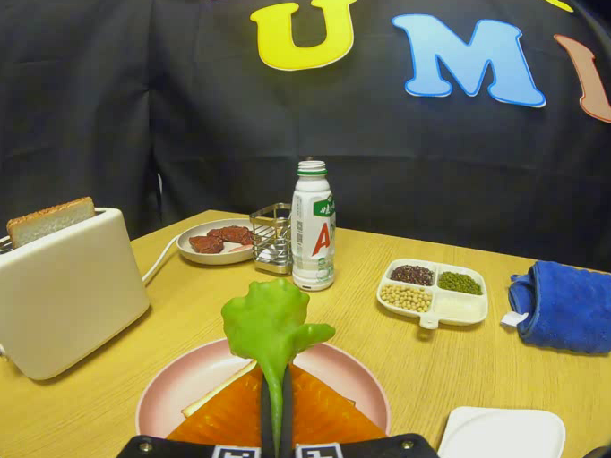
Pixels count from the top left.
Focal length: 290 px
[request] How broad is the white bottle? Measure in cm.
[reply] 5.9 cm
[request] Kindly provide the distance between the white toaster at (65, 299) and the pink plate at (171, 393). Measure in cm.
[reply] 16.1 cm
